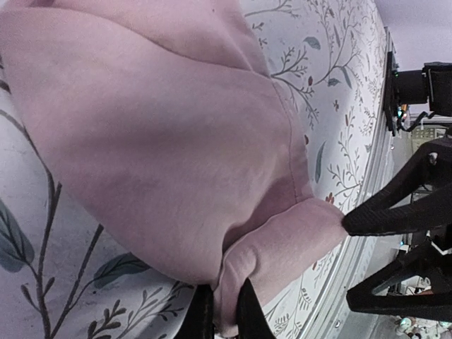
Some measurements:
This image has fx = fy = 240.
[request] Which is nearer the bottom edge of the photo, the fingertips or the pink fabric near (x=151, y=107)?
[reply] the fingertips
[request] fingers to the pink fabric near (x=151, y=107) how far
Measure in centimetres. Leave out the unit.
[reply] 7.7
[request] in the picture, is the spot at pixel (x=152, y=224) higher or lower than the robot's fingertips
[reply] higher
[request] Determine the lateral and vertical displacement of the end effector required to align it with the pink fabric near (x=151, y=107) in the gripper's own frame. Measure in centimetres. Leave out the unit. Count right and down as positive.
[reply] (-2.2, -7.3)
